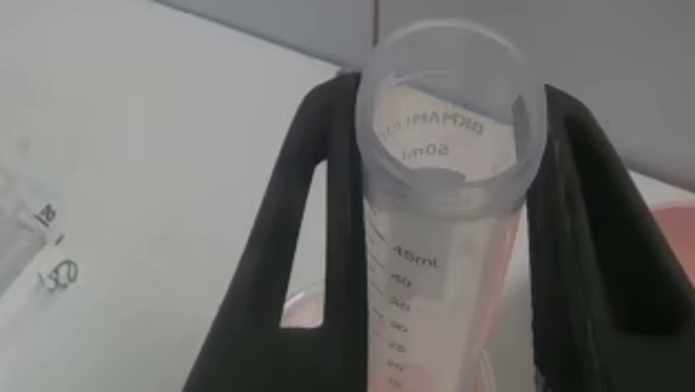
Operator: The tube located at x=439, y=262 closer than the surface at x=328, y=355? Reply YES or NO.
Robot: NO.
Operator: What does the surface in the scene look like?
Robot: It is a plain, whitish, smooth-looking surface with a grey area behind it.
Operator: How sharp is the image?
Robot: The image is somewhat soft and hazy, with blurry details.
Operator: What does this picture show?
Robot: Two black gripper fingers hold an open, clear plastic tube with printed volume markings above a whitish surface, with pinkish objects partly visible behind.
